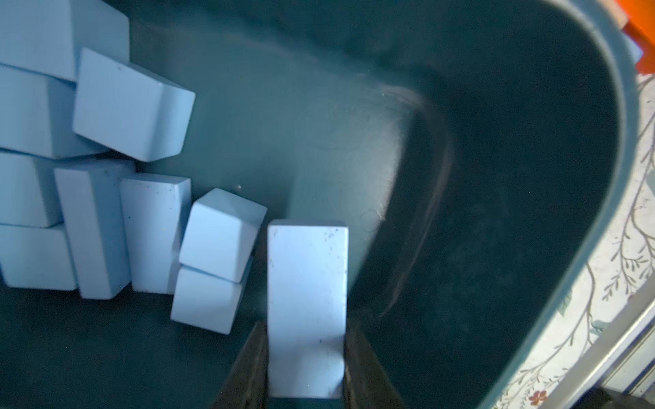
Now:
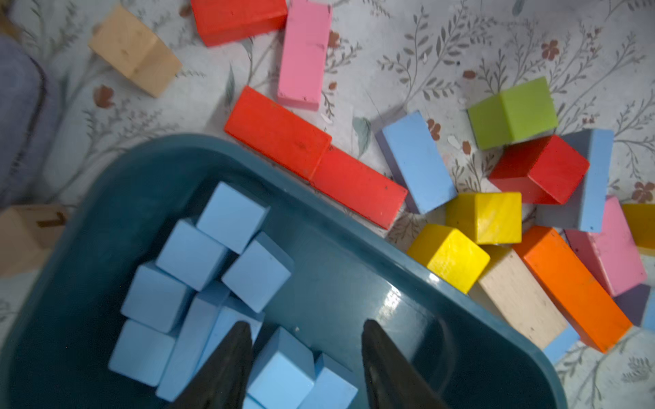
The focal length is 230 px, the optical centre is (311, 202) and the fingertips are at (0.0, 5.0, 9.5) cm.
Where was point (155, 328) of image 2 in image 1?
[26, 224]
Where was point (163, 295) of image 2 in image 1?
[10, 180]
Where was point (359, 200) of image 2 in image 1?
out of view
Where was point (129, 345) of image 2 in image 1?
[10, 253]
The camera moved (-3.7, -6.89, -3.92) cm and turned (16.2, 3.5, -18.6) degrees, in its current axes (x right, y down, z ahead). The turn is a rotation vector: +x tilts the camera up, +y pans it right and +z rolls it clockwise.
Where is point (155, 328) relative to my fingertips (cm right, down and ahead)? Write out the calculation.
In image 1: (26, 224)
Lens distortion: small
Corrected for the turn = (26, 224) rotated by (-16.2, -3.5, 18.6) degrees = (-18, 190)
Parallax in x = -18 - 155 = -173 px
Pixels from centre = -18 - 311 = -329 px
Depth = (focal length × move right - pixels from centre × move ahead) / parallax = (230 × (-3.7) - (-329) × (-3.92)) / (-173) = (-851 - 1289.68) / (-173) = -2140.68 / (-173) = 12.4 cm
Right of the camera ≈ -8.4 cm
Down from the camera ≈ 6.4 cm
From the fingertips = (right, down, depth) - fingertips = (-8.4, 6.4, 12.4) - (0.0, 5.0, 9.5) = (-8.4, 1.4, 2.9) cm
Between the fingers? no
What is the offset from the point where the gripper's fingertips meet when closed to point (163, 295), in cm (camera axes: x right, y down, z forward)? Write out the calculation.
In image 1: (10, 180)
Lens distortion: small
Corrected for the turn = (10, 180) rotated by (-16.2, -3.5, 18.6) degrees = (-1, 144)
Parallax in x = -1 - 163 = -164 px
Pixels from centre = -1 - 311 = -312 px
Depth = (focal length × move right - pixels from centre × move ahead) / parallax = (230 × (-3.7) - (-312) × (-3.92)) / (-164) = (-851 - 1223.04) / (-164) = -2074.04 / (-164) = 12.6 cm
Right of the camera ≈ -8.1 cm
Down from the camera ≈ 4.8 cm
From the fingertips = (right, down, depth) - fingertips = (-8.1, 4.8, 12.6) - (0.0, 5.0, 9.5) = (-8.1, -0.2, 3.1) cm
Between the fingers? no
